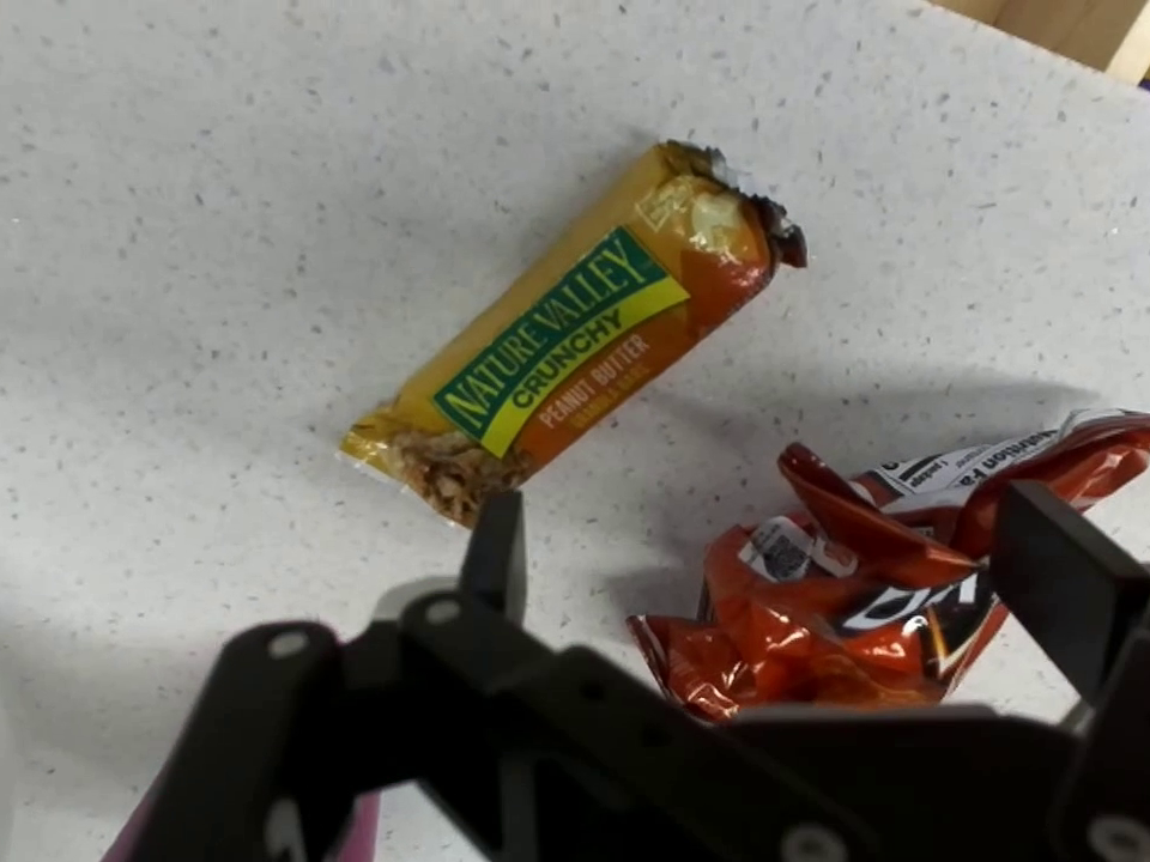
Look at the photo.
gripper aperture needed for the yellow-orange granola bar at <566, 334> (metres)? 0.042 metres
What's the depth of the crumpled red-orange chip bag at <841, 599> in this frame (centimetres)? 21.8 centimetres
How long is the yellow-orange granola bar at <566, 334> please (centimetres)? 11.7 centimetres
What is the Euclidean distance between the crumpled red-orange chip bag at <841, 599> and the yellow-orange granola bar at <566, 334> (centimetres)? 9.5 centimetres
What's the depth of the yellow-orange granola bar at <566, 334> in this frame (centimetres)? 22.0 centimetres
